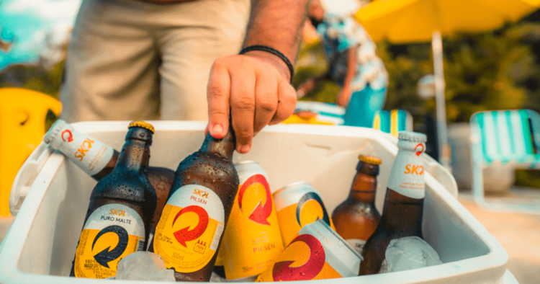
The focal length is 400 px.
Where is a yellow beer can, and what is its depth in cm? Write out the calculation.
Position in the image: (251, 225)
Opposite edges: (244, 277), (255, 162)
Size in the image = √((255 − 244)² + (277 − 162)²) = 116 px
True size ≈ 13.0 cm
Distance from the camera = focal length × true size ÷ size in the image = 400 × 13.0 ÷ 116 = 44.8 cm
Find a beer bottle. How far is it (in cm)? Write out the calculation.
Position in the image: (119, 209)
Opposite edges: (94, 277), (149, 124)
Size in the image = √((149 − 94)² + (277 − 124)²) = 163 px
True size ≈ 17.1 cm
Distance from the camera = focal length × true size ÷ size in the image = 400 × 17.1 ÷ 163 = 42.0 cm
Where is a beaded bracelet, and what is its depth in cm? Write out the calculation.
Position in the image: (272, 52)
Opposite edges: (248, 46), (294, 68)
Size in the image = √((294 − 248)² + (68 − 46)²) = 51 px
True size ≈ 6.8 cm
Distance from the camera = focal length × true size ÷ size in the image = 400 × 6.8 ÷ 51 = 53.3 cm
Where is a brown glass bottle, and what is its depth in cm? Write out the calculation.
Position in the image: (197, 210)
Opposite edges: (177, 280), (230, 127)
Size in the image = √((230 − 177)² + (280 − 127)²) = 162 px
True size ≈ 15.9 cm
Distance from the camera = focal length × true size ÷ size in the image = 400 × 15.9 ÷ 162 = 39.3 cm
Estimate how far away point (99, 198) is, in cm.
43.1
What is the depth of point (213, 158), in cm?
43.4
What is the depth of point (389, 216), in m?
0.463
